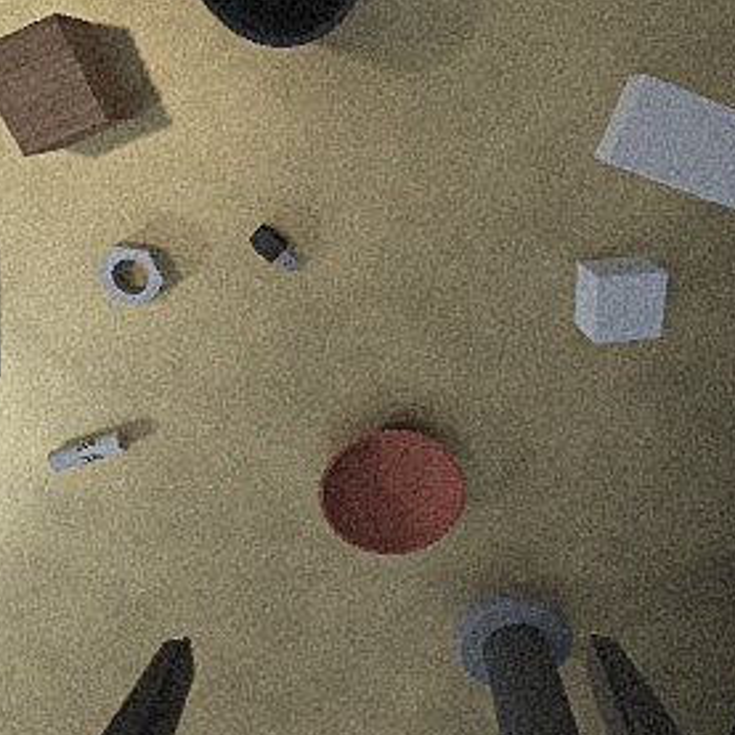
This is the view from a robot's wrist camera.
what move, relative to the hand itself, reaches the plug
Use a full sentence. Measured from the fingertips in the gripper frame, the plug lies 6.4 centimetres left, 1.4 centimetres up and 29.4 centimetres forward.
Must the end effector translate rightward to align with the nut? No.
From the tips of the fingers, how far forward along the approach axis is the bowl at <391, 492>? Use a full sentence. Counting only the direction the gripper points, the bowl is ahead of the jaw tips by 30.8 centimetres.
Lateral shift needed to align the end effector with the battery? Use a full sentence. Seen from the wrist camera, the battery is offset from the fingertips by 19.2 centimetres left.
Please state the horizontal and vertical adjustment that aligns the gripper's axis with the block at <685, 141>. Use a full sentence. The planar move that aligns the end effector with the block at <685, 141> is 15.7 centimetres right and 7.0 centimetres up.
